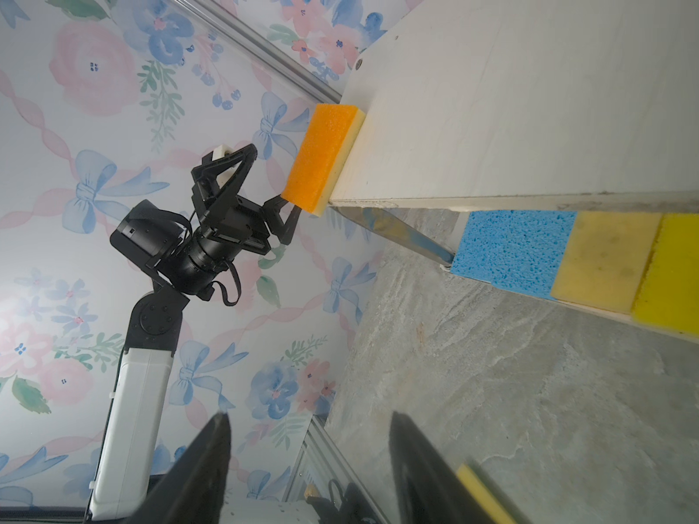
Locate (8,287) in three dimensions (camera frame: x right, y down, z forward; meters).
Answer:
(-0.590, 0.041, 0.430)

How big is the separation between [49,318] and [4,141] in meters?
0.292

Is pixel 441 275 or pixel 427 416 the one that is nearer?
pixel 427 416

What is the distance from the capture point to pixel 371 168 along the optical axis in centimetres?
28.0

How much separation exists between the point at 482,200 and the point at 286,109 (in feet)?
2.068

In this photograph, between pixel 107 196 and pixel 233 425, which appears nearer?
pixel 107 196

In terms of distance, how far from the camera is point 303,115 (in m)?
0.706

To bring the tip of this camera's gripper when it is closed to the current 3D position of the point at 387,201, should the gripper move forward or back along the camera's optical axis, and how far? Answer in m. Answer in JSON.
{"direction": "forward", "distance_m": 0.156}

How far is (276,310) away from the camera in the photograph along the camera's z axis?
0.709m

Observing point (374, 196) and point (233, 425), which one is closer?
point (374, 196)

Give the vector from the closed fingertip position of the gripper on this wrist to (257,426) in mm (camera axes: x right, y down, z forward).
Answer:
(-224, 343, 630)

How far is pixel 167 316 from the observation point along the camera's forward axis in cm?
33.7

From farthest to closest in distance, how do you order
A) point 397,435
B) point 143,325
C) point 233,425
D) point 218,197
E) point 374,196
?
point 233,425
point 143,325
point 218,197
point 374,196
point 397,435

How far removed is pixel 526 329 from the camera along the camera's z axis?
1.560ft

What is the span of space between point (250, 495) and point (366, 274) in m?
0.629

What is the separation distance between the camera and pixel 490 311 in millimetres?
526

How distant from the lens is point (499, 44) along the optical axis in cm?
20.1

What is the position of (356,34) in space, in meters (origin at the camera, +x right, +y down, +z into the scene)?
(0.009, -0.389, 0.544)

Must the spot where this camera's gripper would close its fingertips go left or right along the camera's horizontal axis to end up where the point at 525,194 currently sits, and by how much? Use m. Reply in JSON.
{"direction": "right", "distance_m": 0.098}

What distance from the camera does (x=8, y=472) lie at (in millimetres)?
472

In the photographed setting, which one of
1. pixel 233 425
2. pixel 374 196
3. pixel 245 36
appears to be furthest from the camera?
pixel 233 425

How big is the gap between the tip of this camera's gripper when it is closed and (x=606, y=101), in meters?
0.172

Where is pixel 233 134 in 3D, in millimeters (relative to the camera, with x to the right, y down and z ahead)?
(-259, -264, 620)

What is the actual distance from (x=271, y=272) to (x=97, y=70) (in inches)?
19.40

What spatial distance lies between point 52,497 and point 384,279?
83.5cm

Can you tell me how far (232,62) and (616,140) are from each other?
69.8cm

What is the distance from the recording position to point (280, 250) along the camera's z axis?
0.700 metres
